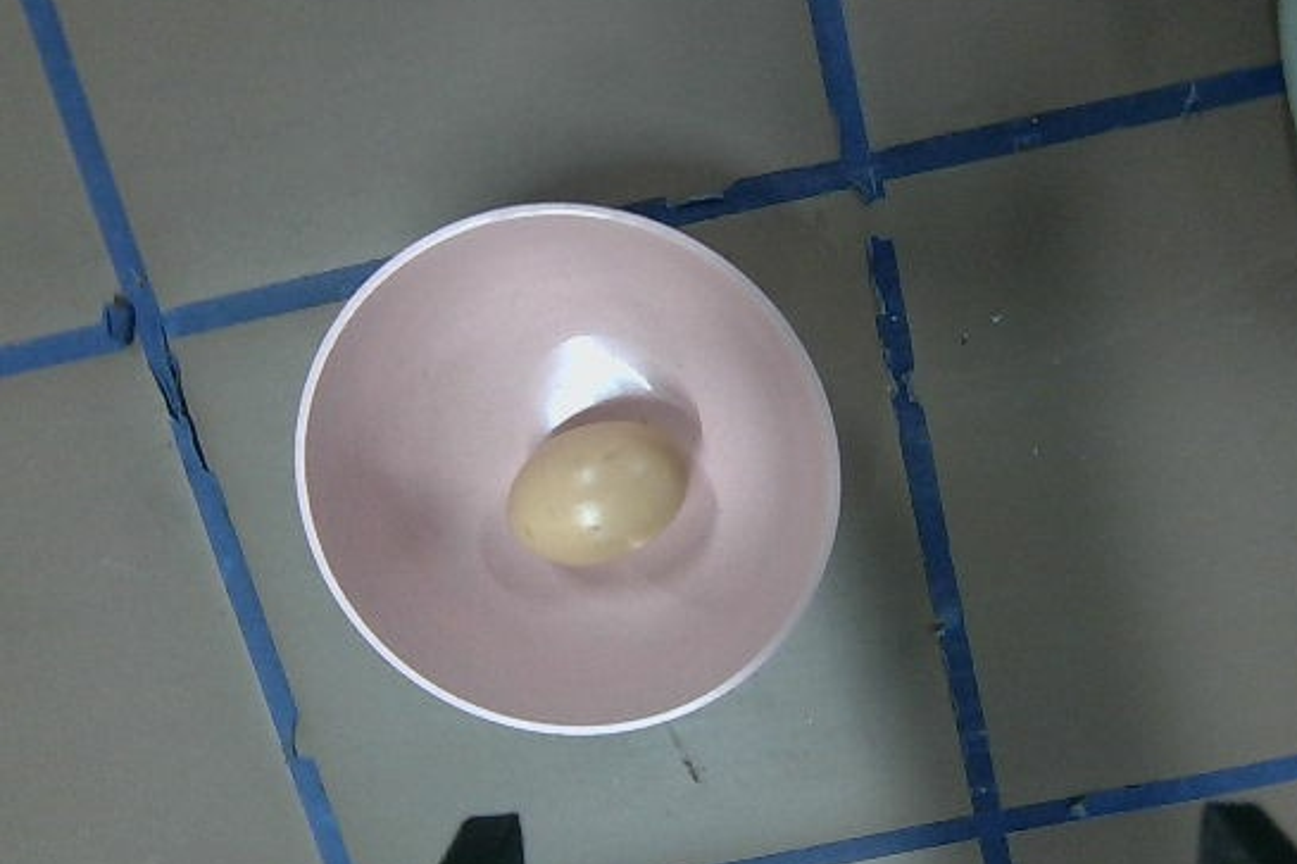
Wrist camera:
> how wide the egg at pixel (600, 489) is in cm?
5.3 cm
> how wide the pink bowl at pixel (527, 322) is in cm?
14.0 cm
> What's the distance from my viewpoint to the pink bowl at pixel (527, 322) in cm?
30.7 cm
> Find the depth of the egg at pixel (600, 489). (in cm)
33.0 cm
> Say how far the pink bowl at pixel (527, 322) is from the egg at pixel (600, 489). (in cm)
5.6 cm
